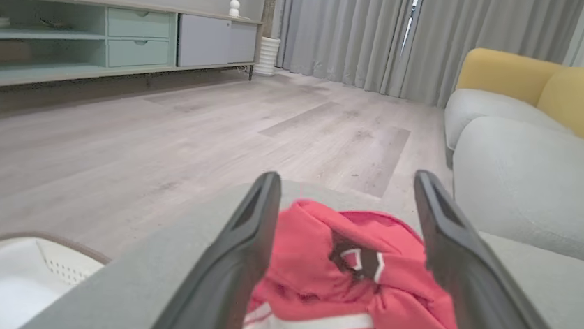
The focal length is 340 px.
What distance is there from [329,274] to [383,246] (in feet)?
0.135

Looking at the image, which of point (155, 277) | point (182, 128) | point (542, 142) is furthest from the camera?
point (182, 128)

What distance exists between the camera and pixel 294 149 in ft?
5.394

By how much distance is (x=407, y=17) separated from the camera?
3.283 meters

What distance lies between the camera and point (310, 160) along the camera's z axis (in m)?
1.539

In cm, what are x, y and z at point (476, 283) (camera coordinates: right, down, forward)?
(3.7, 2.4, 6.4)

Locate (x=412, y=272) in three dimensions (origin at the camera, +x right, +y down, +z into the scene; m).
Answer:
(0.078, 0.071, 0.216)

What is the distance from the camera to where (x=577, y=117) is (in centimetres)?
156.7

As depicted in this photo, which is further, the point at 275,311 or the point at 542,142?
the point at 542,142

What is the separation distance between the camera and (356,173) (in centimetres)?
147.2

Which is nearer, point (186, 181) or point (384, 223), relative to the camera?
point (384, 223)

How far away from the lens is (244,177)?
1297 mm

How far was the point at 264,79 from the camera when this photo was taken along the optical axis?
3.141 m

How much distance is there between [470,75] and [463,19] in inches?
38.12

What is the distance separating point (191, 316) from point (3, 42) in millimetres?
2006

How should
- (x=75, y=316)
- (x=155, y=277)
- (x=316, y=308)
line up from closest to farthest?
(x=316, y=308)
(x=75, y=316)
(x=155, y=277)

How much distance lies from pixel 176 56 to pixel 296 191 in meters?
1.918

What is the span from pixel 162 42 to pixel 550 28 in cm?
326.6

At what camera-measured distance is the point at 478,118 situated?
54.79 inches

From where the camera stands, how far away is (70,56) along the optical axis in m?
1.845

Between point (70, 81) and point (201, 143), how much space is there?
44.65 inches

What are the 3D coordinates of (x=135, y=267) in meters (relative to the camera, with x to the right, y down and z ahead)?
(-0.136, 0.091, 0.326)

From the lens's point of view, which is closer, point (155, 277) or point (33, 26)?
point (155, 277)
